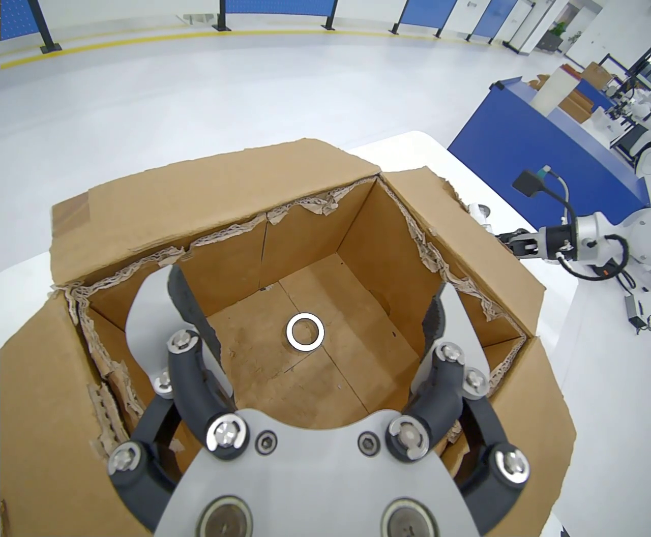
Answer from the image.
Depth estimate for the surface at [310, 72], please. Use cm.
Answer: 219.6
Please report the distance between the lens and the surface at [235, 339]. Use cm.
Answer: 30.2
Which object has the greater depth, the surface at [400, 243] or the surface at [409, 63]?
Answer: surface at [409, 63]
How far does the camera sit from the surface at [339, 365]? Use cm.
Answer: 31.9
I'm checking: the surface at [284, 526] further than 7 centimeters from the camera? Yes or no?
Answer: no
How far does the surface at [448, 203] lie from the point of view of this shot? Use cm.
Answer: 31.2
